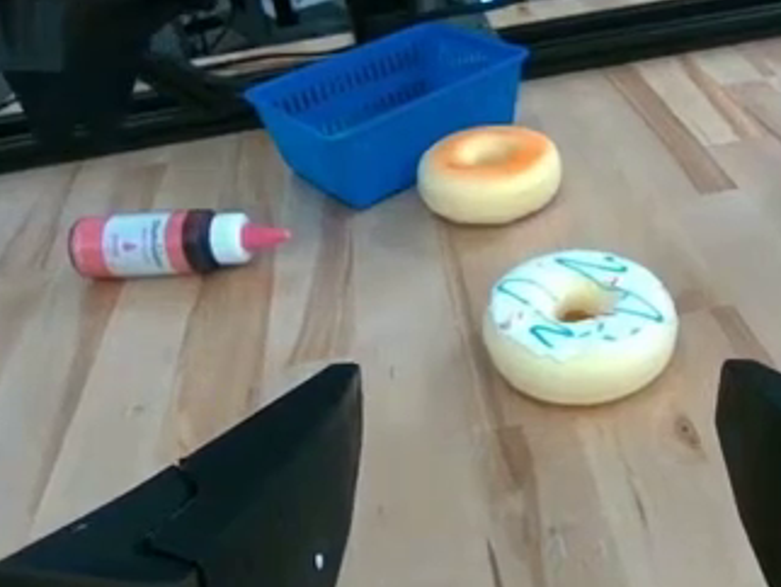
Query: Rotate this image 180 degrees: would the white-iced donut near column 580, row 311 then appear higher than the plain glazed donut near column 491, row 171?
[A] no [B] yes
Result: B
Query: If a cover slid in from the right edge of the image, would the pink-tipped bottle near column 178, row 241 be hidden before or after the white-iced donut near column 580, row 311?
[A] before [B] after
Result: B
Query: Someone facing the camera is told to glance toward the white-iced donut near column 580, row 311. With 12 o'clock straight ahead, should they glance nearer 3 o'clock or 9 o'clock?
[A] 3 o'clock [B] 9 o'clock
Result: B
